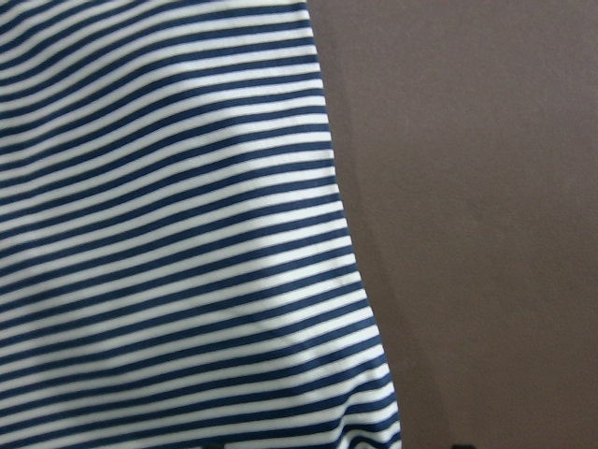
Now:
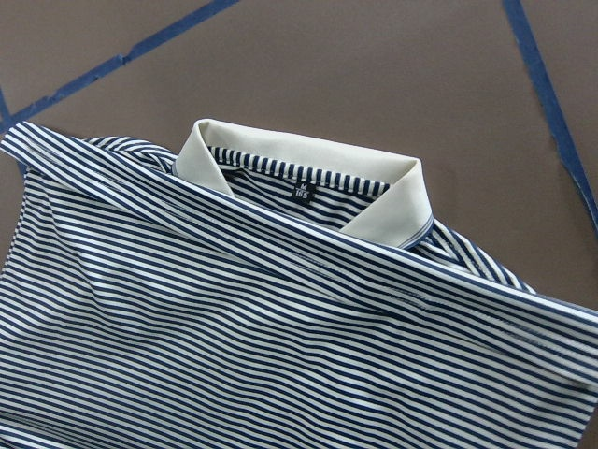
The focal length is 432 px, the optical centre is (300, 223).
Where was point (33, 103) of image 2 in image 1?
out of view
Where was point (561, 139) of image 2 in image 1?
out of view
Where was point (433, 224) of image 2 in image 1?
out of view
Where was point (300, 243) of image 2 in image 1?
out of view
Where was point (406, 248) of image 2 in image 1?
out of view
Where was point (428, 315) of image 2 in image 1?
out of view
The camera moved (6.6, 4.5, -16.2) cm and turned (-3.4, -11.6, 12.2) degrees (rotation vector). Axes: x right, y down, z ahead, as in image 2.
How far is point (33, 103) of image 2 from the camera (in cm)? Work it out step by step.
Match in image 1: out of view, so can't triangulate
Estimated depth ≈ 36.3 cm
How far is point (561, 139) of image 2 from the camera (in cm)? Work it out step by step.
Match in image 1: out of view, so can't triangulate
Estimated depth ≈ 26.4 cm
